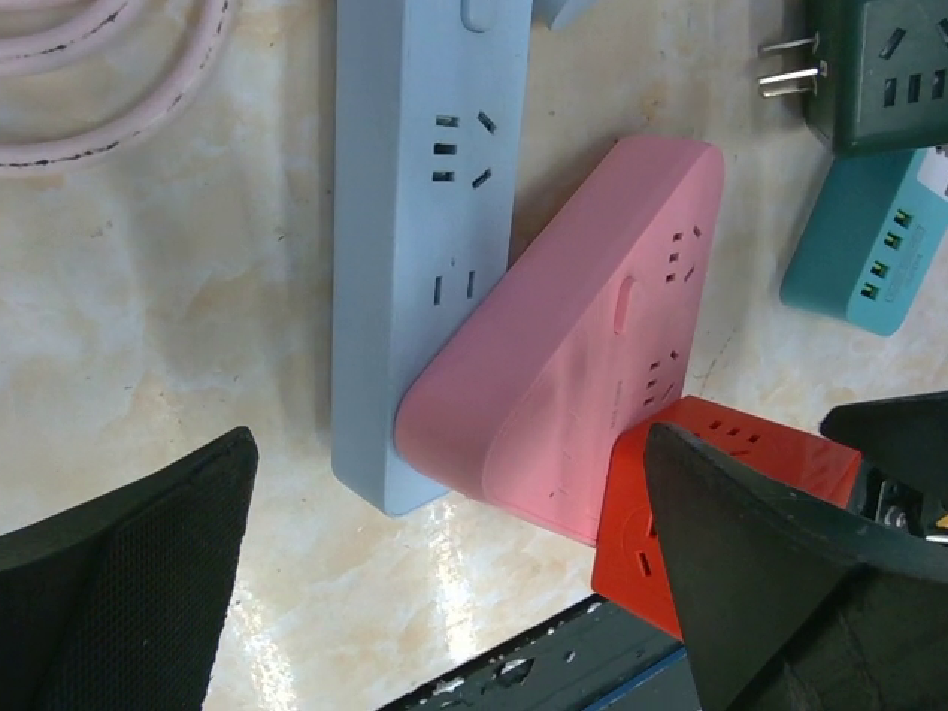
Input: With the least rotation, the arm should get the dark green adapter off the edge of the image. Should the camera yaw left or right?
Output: left
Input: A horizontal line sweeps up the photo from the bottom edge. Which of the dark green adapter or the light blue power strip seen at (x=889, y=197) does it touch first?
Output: the light blue power strip
